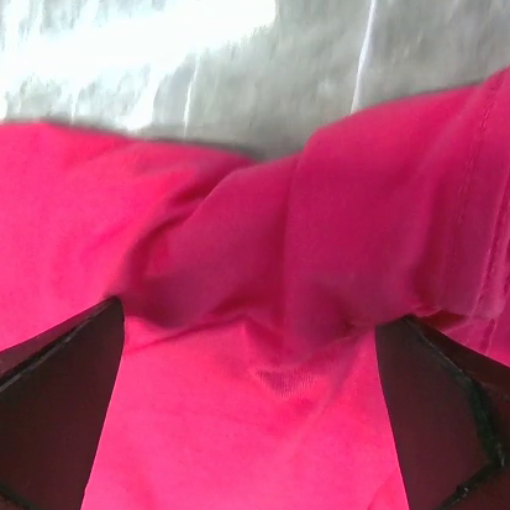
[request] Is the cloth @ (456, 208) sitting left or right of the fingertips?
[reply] right
